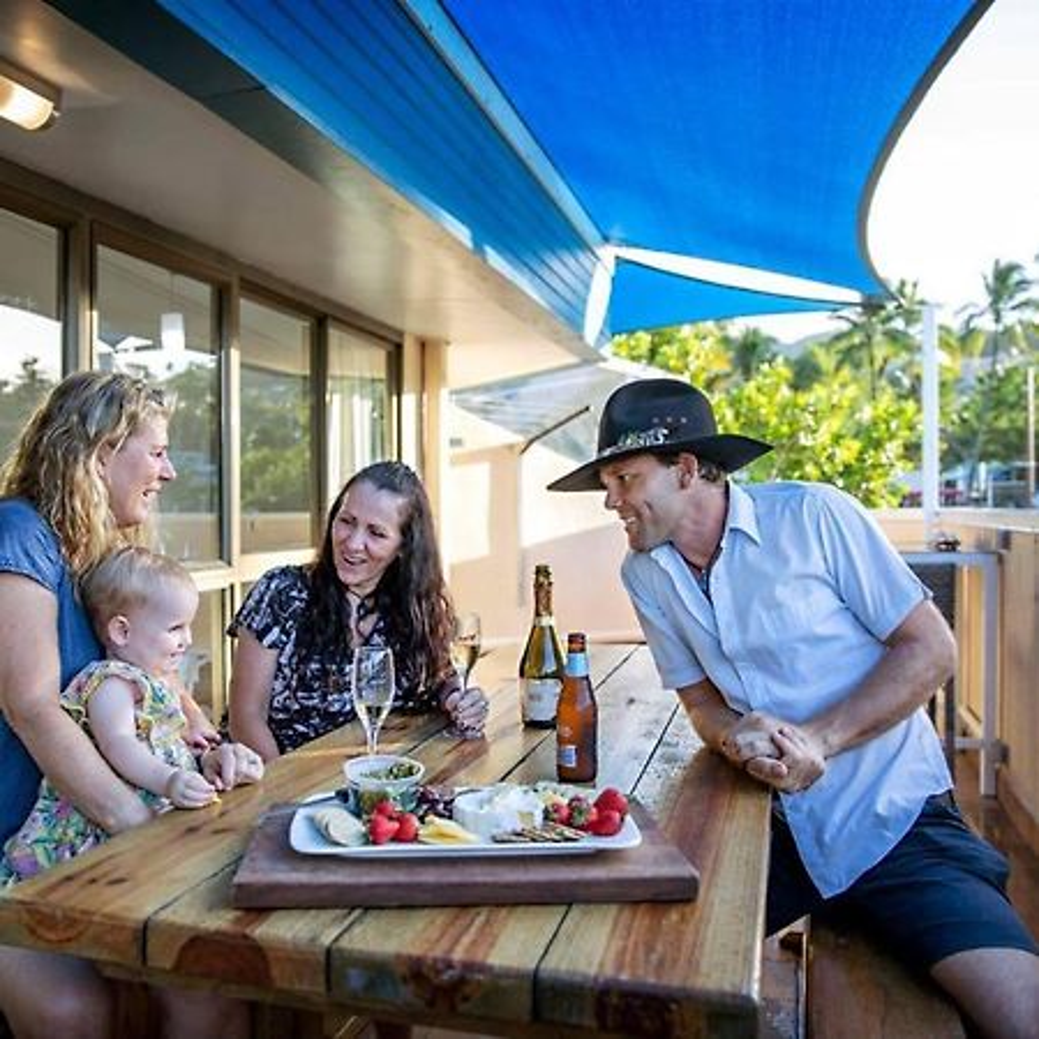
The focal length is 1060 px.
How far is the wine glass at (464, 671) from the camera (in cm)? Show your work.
Opposite edges: (465, 615), (464, 730)
Real size ≈ 26.2 cm
Size in pixels = √((465 − 464)² + (730 − 615)²) = 115 px
Distance from the camera = focal length × real size ÷ size in pixels = 1060 × 26.2 ÷ 115 = 241.5 cm
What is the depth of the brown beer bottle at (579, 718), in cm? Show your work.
Opposite edges: (577, 633), (576, 784)
Real size ≈ 25.6 cm
Size in pixels = √((577 − 576)² + (784 − 633)²) = 151 px
Distance from the camera = focal length × real size ÷ size in pixels = 1060 × 25.6 ÷ 151 = 179.7 cm
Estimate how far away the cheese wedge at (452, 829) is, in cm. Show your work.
Opposite edges: (418, 830), (479, 838)
Real size ≈ 7.7 cm
Size in pixels = √((479 − 418)² + (838 − 830)²) = 62 px
Distance from the camera = focal length × real size ÷ size in pixels = 1060 × 7.7 ÷ 62 = 131.6 cm
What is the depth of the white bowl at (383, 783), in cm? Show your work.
Opposite edges: (344, 776), (424, 776)
Real size ≈ 11.2 cm
Size in pixels = 424 − 344 = 80 px
Distance from the camera = focal length × real size ÷ size in pixels = 1060 × 11.2 ÷ 80 = 148.4 cm
